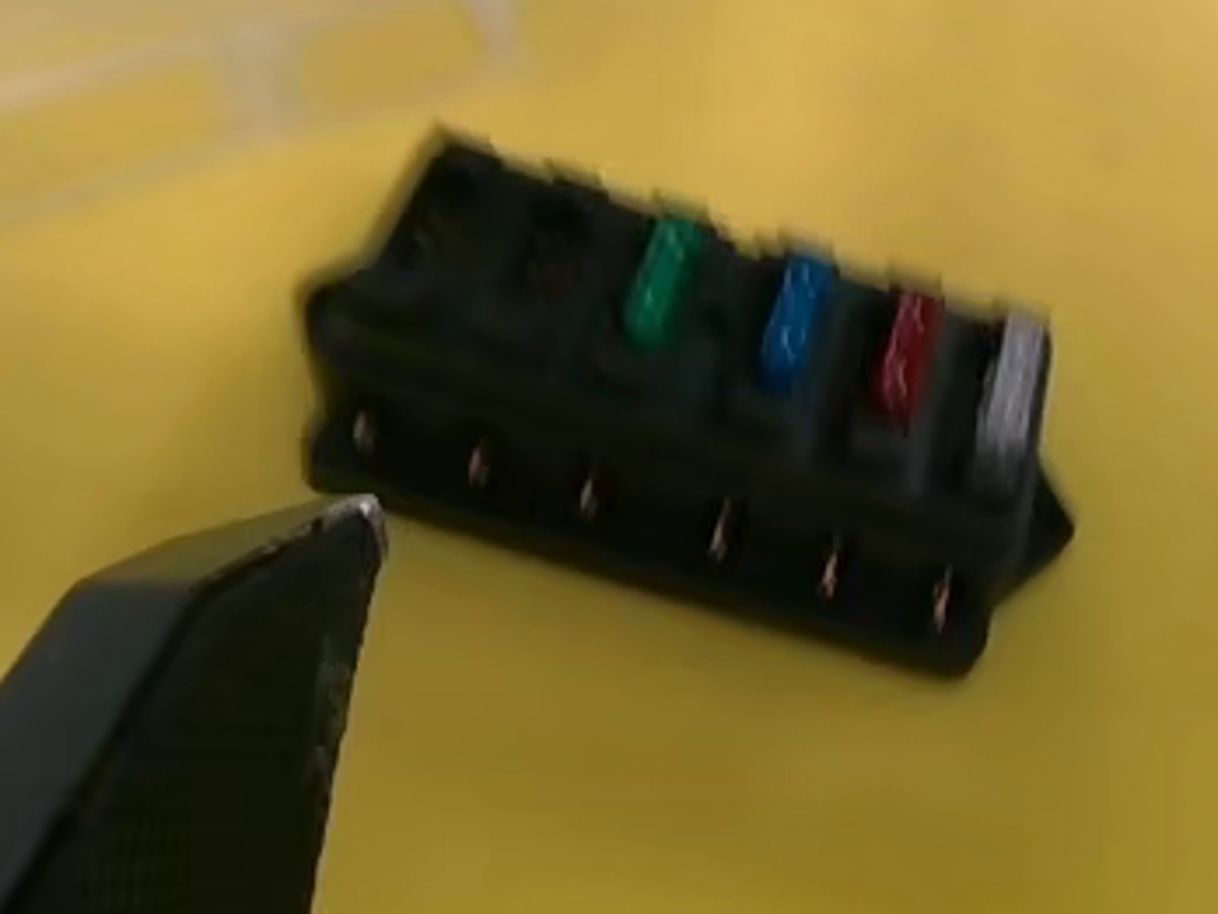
In the real scene, the black fuse box located at 768,435 and the red fuse located at 901,376 are separated by 18 mm, point to point.
From the image, the width of the black fuse box is estimated at 45 mm.
Lengthwise, the black fuse box comes in at around 106 mm.
From where the picture was taken, the blue fuse located at 806,278 is about 170 mm away.
Looking through the camera, the black fuse box is about 160 mm away.
